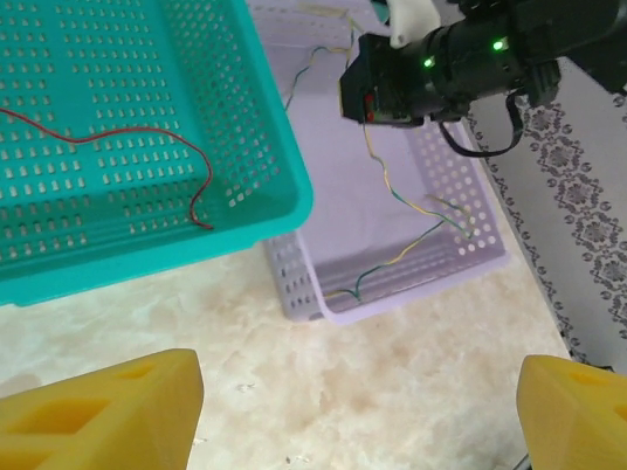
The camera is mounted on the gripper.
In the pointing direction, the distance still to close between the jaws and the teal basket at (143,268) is 16 centimetres.
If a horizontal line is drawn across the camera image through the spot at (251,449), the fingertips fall above it.
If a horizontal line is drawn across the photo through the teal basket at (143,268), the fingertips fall below it.
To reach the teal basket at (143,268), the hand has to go left.
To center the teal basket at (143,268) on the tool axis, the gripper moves 13 centimetres left and 8 centimetres down.
